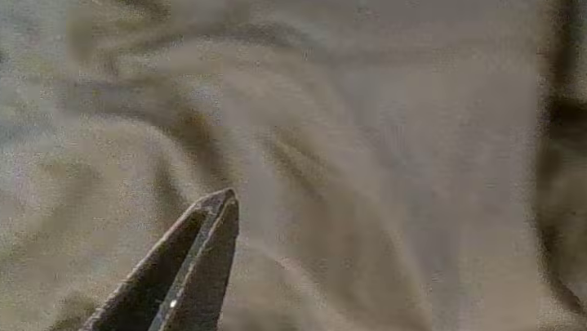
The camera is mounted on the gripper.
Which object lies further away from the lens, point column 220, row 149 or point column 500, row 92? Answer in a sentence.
That's point column 220, row 149.
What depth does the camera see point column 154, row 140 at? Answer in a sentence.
It's 197 mm away.
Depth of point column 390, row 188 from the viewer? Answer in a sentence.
It's 160 mm away.
